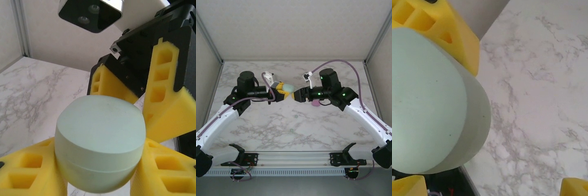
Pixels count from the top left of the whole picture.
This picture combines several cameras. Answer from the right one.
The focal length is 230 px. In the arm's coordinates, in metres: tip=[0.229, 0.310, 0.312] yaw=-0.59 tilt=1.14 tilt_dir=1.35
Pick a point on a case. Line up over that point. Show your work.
Case: at (414, 102)
Going straight down, the gripper lands at: (495, 184)
Offset right in the picture ≈ 0.003 m
Offset up in the picture ≈ 0.017 m
Picture right, in the arm's axes = (cos(yaw), sin(yaw)) = (cos(-0.59), sin(-0.59)) = (0.831, -0.556)
Picture up, in the arm's axes = (-sin(yaw), cos(yaw)) = (0.556, 0.831)
Move = offset right · picture right + offset up · picture up = 0.003 · (0.831, -0.556) + 0.017 · (0.556, 0.831) = (0.012, 0.012) m
Goal = tip + move = (0.229, 0.310) + (0.012, 0.012) = (0.241, 0.322) m
Length of the move = √(0.012² + 0.012²) = 0.017 m
Lined up before moving (within 0.02 m)? 0.017 < 0.02, so yes
